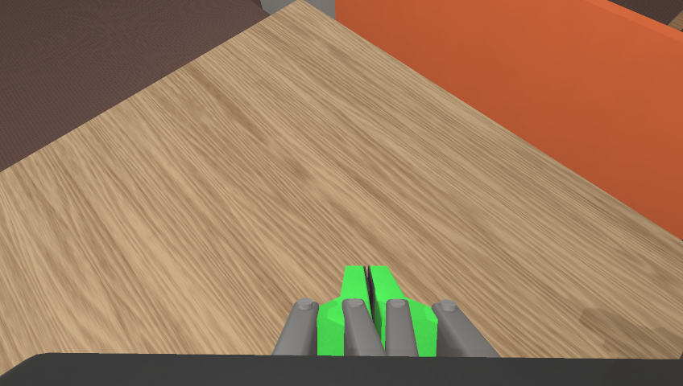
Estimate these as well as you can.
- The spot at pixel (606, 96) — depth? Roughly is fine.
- 0.45 m
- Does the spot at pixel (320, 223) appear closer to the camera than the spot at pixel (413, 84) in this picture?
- Yes
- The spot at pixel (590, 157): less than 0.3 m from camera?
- No
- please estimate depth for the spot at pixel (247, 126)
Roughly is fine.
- 0.50 m
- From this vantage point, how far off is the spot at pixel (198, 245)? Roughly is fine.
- 0.41 m
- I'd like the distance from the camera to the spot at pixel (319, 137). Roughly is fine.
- 0.49 m
